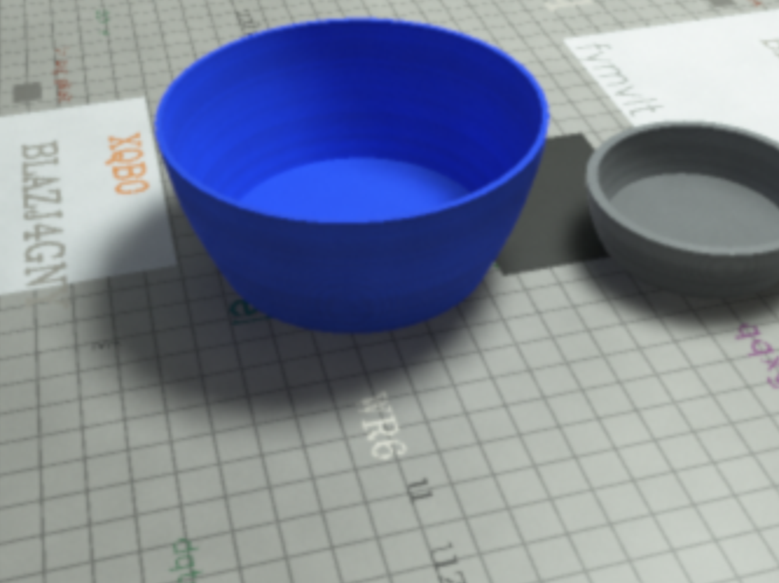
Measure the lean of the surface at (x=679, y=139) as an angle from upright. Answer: 9°.
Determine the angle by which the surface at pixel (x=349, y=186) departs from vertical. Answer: 90°.
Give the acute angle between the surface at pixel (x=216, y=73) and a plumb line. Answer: 7°.
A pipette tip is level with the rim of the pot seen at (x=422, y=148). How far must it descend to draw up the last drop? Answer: 4.3 cm.
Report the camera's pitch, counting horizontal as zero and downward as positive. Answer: 40°.
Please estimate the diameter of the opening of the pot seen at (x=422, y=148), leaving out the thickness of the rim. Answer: 10.3 cm.
